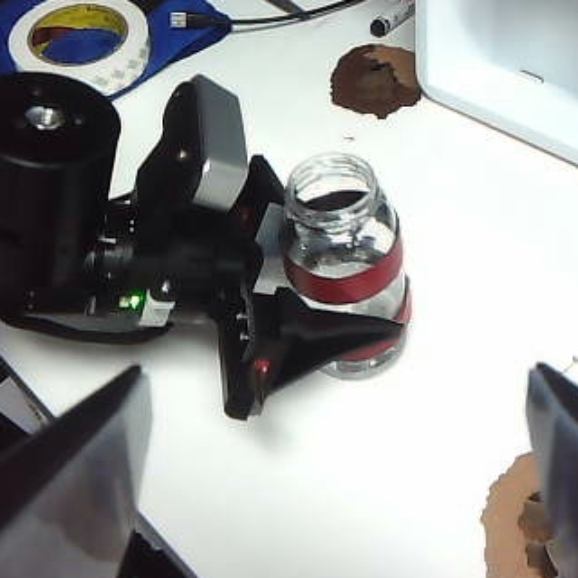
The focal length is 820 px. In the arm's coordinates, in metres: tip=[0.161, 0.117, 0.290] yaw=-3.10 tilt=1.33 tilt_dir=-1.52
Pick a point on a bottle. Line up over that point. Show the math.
Bottle: at (345, 268)
Spot straight below the gripper: below the image
Gap right in the image ≈ 0.004 m
Gap up in the image ≈ 0.210 m
Image right, in the arm's axes = (cos(yaw), sin(yaw)) = (cos(-3.10), sin(-3.10)) = (-0.999, -0.042)
Image up, in the arm's axes = (-sin(yaw), cos(yaw)) = (0.042, -0.999)
Move = gap right × image right + gap up × image up = 0.004 × (-0.999, -0.042) + 0.210 × (0.042, -0.999) = (0.005, -0.210) m
Target = tip + move = (0.161, 0.117) + (0.005, -0.210) = (0.166, -0.093) m
Distance to move = √(0.005² + (-0.210)²) = 0.210 m
Lined up before the move (within 0.02 m)? 0.210 ≥ 0.02, so no
